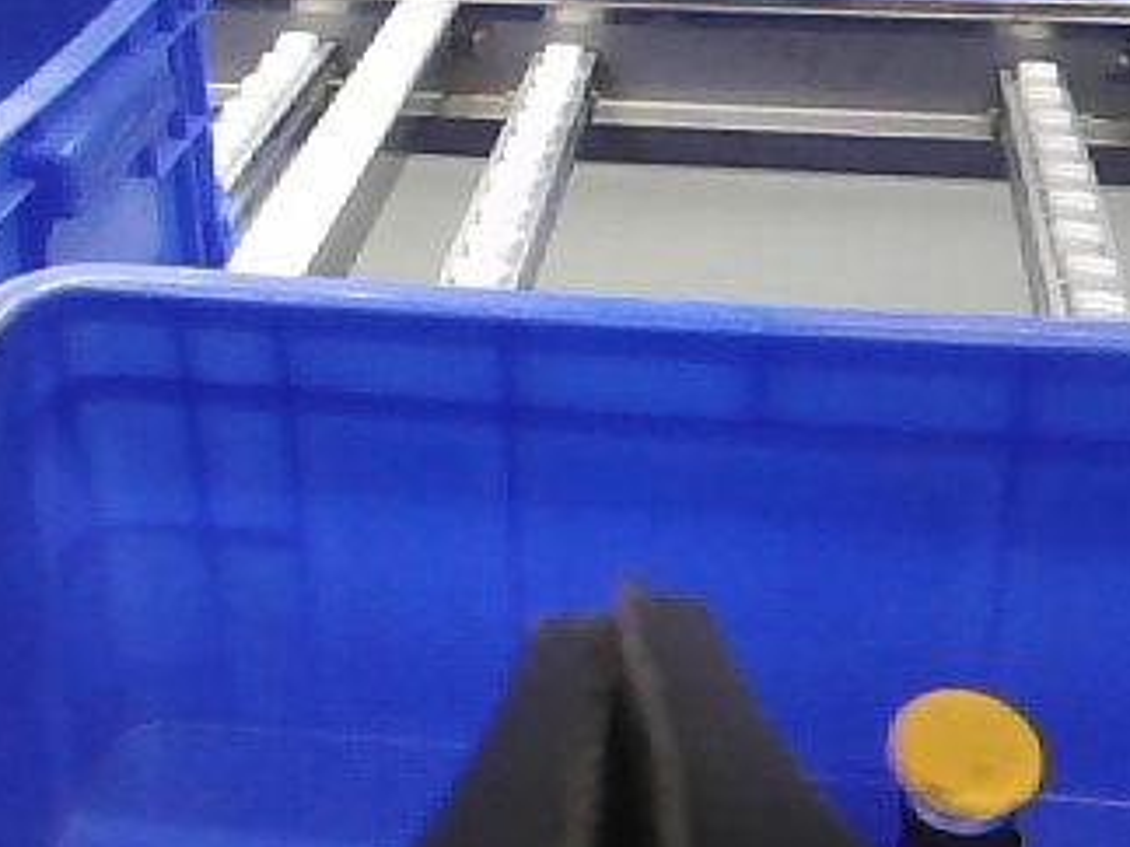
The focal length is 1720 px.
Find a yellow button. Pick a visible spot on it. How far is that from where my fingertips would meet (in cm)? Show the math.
Where the fingertips would meet: pixel (628, 737), depth ≈ 11.7 cm
Yellow button: pixel (963, 750), depth ≈ 43.3 cm
Ahead = object depth - fingertip depth = 43.3 - 11.7 = 31.6 cm
Right of the fingertips ≈ 9.2 cm
Down from the fingertips ≈ 9.0 cm
Straight-line distance = √(ahead² + right² + down²) = √(31.6² + 9.2² + 9.0²) = 34.1 cm
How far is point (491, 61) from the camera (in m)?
1.147
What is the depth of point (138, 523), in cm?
51.4
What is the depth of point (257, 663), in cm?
53.5
